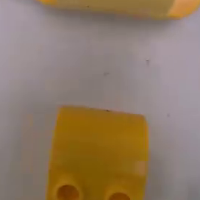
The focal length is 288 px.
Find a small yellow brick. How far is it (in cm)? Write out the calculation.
Location: (95, 169)
Edges: (47, 184), (142, 197)
Apparent size = √((142 - 47)² + (197 - 184)²) = 96 px
Physical size ≈ 3.0 cm
Depth = focal length · physical size / apparent size = 288 · 3.0 / 96 = 9.0 cm
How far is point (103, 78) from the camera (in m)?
0.11
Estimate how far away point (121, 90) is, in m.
0.11
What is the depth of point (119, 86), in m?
0.11
